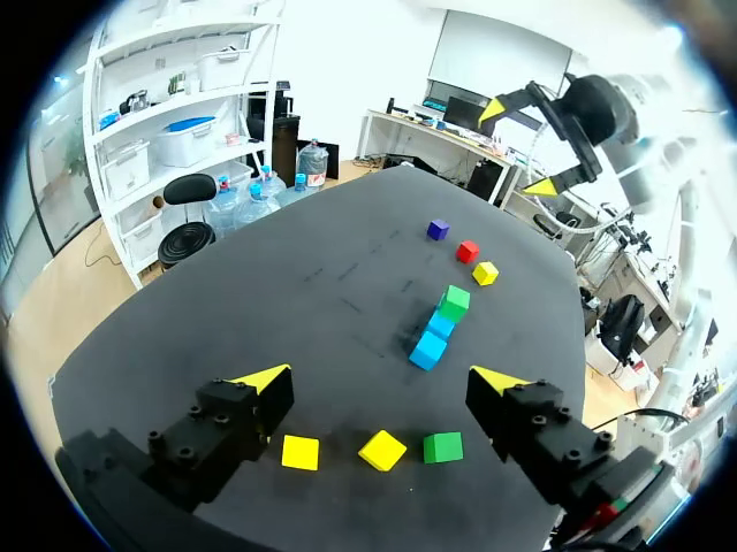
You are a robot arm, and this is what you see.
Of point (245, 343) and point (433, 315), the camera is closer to point (245, 343).
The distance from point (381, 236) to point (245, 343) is 302 mm.
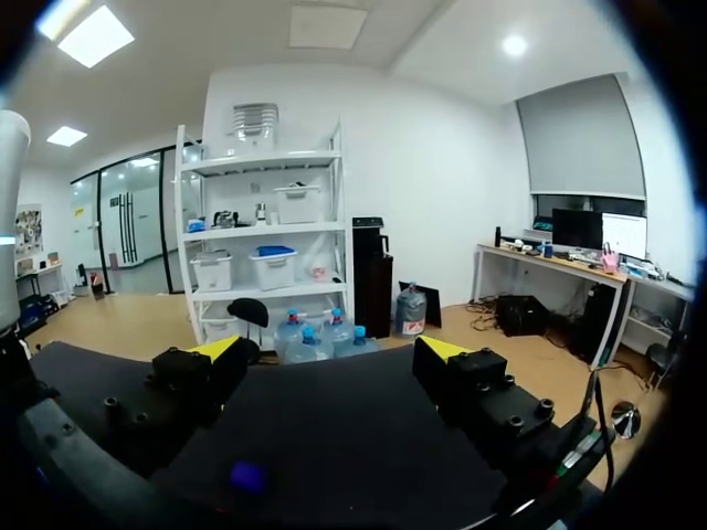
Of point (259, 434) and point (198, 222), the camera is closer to point (259, 434).
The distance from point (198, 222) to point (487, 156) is 2800 mm.
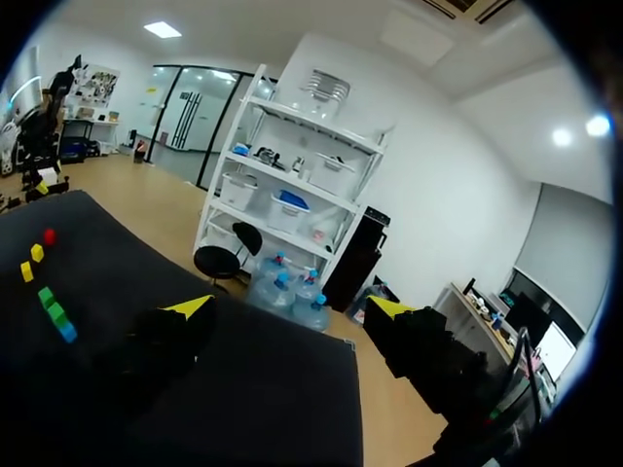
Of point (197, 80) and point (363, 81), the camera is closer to point (363, 81).
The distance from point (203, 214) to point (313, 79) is 1422 mm.
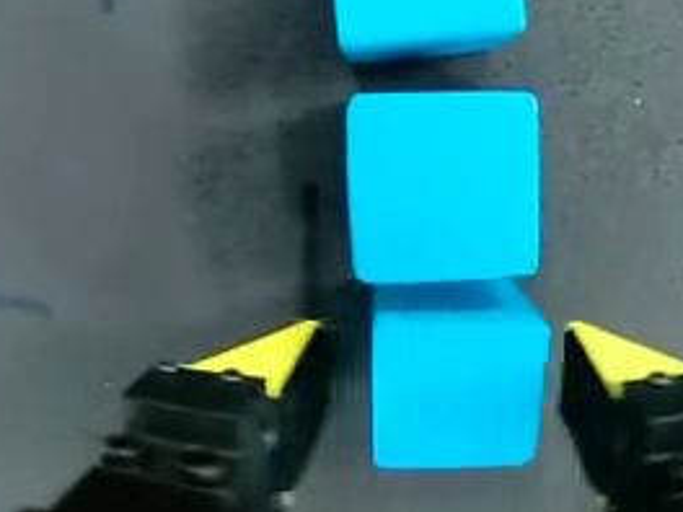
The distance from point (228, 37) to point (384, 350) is 71 mm.
